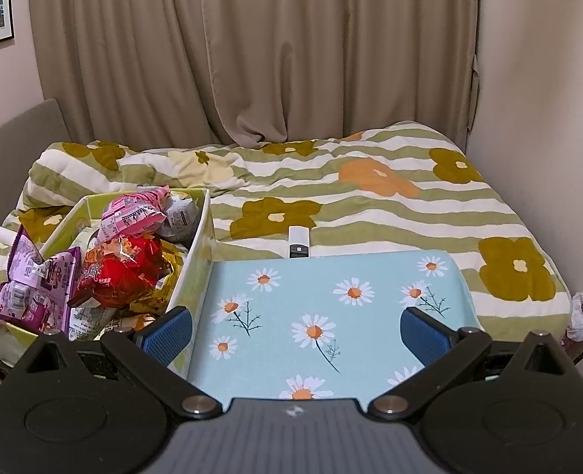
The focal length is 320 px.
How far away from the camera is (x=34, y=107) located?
109.4 centimetres

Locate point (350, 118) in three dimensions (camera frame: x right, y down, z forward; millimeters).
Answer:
(289, -580, 1501)

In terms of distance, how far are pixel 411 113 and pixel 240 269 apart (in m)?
1.318

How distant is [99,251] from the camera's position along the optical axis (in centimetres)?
33.1

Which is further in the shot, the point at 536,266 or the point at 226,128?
the point at 226,128

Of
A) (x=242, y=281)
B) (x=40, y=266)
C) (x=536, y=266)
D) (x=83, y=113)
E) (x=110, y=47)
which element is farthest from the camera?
(x=83, y=113)

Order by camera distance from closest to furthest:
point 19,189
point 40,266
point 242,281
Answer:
point 40,266, point 242,281, point 19,189

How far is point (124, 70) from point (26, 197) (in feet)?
2.622

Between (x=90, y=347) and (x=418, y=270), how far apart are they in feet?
1.708

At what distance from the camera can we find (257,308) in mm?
477

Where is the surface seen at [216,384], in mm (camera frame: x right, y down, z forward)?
(-96, 187, 377)

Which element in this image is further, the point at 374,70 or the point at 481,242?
the point at 374,70

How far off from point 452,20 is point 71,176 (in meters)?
1.704

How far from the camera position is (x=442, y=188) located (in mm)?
1061

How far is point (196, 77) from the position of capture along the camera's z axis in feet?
4.349

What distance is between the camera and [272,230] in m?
0.921

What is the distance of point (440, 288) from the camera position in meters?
0.485

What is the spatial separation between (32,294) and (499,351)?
1.405 ft

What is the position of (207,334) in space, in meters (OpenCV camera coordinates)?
(-0.120, 0.139, 0.439)

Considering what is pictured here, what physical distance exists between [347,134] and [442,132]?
20.06 inches

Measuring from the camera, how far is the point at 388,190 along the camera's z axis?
99.9cm

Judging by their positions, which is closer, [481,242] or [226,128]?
[481,242]

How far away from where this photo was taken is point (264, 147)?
1389 millimetres
